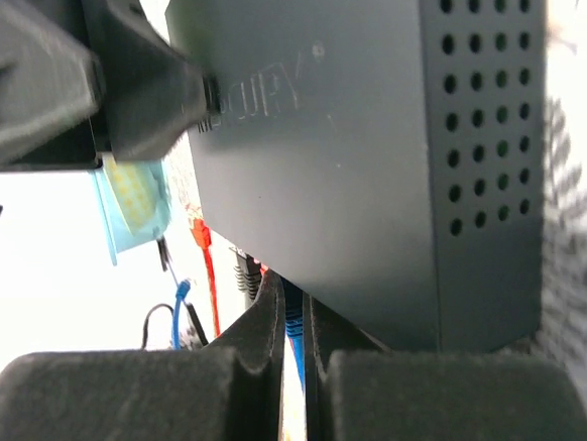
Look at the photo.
> In this picture, how far from the camera is the switch at (x=332, y=164) (mm)? A rough figure will do.
Maybe 76 millimeters.
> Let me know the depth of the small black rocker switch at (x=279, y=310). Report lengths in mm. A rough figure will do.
I can't see the small black rocker switch here.
